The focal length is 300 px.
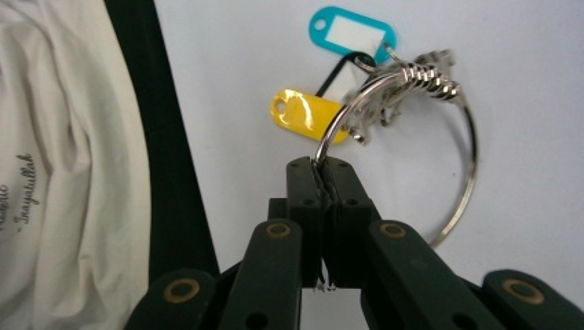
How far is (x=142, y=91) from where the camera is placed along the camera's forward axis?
28.9 cm

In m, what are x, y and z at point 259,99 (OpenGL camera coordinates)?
(-0.019, 0.038, -0.177)

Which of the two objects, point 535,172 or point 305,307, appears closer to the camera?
point 535,172

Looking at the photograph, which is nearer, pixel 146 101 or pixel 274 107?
pixel 274 107

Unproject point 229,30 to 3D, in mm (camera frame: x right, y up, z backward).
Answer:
(-38, 82, -182)

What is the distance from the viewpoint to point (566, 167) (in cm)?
13.3

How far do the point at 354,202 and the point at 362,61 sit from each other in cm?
9.9

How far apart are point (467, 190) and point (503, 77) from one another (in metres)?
0.056

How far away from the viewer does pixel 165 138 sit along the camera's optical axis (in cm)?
28.6

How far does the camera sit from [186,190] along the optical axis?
0.931 feet

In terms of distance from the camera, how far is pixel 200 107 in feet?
0.619

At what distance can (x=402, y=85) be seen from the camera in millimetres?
129

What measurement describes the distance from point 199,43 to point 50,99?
192mm

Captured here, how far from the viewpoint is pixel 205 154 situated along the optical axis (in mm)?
188

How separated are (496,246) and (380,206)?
0.056 metres

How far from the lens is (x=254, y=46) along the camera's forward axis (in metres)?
0.177

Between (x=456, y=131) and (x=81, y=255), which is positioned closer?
(x=456, y=131)

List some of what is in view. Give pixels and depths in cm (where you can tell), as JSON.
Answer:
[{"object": "large metal key ring", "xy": [440, 165]}, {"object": "teal tag", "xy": [353, 32], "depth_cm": 15.9}, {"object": "yellow tag", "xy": [307, 112], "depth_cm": 16.1}]
